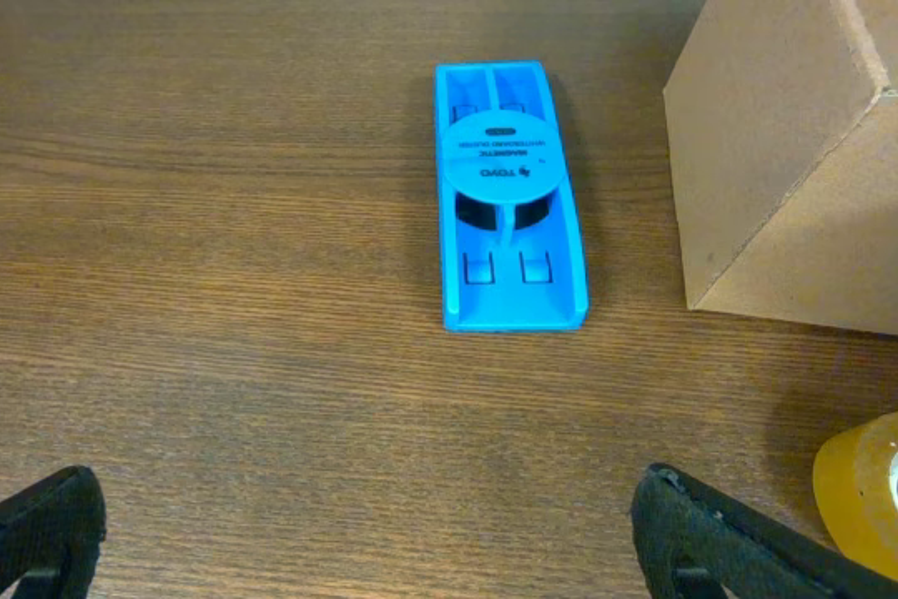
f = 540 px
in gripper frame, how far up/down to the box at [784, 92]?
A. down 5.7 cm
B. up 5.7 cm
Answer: B
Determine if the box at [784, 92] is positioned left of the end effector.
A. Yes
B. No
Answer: B
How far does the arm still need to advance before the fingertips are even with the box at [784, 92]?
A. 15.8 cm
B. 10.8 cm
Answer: B
